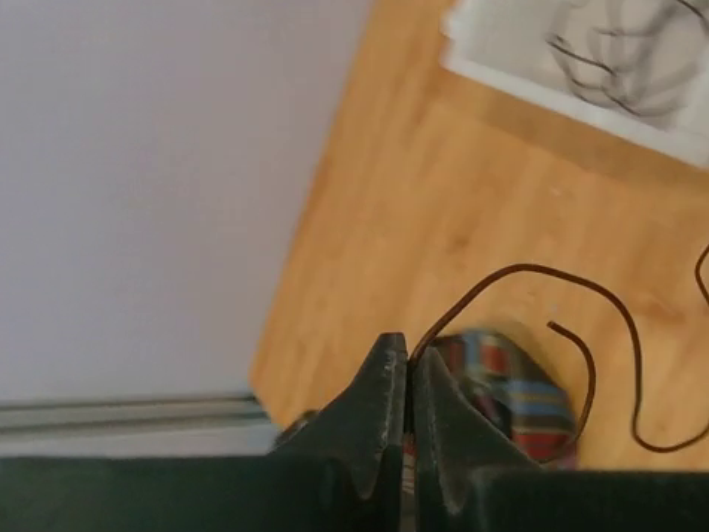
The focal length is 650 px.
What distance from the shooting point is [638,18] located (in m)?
0.40

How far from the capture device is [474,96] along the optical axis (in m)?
0.52

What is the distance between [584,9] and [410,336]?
0.29 m

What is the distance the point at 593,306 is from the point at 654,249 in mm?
55

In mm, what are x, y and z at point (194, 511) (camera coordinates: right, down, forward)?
(-8, 13, 33)

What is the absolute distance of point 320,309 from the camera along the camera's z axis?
2.196 ft

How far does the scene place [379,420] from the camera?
0.09 metres

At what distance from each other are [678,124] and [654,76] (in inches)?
2.81

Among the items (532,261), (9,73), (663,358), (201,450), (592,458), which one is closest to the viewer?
(663,358)

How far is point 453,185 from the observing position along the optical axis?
1.739 ft

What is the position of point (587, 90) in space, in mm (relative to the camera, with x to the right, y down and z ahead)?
(159, -120, 427)

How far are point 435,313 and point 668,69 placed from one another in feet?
0.84

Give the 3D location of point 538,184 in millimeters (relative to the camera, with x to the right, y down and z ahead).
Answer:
(135, -60, 460)

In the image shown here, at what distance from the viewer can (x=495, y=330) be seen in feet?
1.57

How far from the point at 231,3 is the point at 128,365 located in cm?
37.7

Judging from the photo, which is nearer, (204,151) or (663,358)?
(663,358)

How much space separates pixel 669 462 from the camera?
1.186 ft

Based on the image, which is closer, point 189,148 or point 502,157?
point 502,157

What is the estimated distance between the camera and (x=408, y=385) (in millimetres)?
114

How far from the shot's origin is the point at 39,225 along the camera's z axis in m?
0.59

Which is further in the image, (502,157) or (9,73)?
(9,73)

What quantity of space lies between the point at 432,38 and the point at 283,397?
40.1cm

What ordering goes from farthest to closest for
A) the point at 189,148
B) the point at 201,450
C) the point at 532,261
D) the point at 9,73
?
the point at 201,450 > the point at 189,148 > the point at 9,73 > the point at 532,261
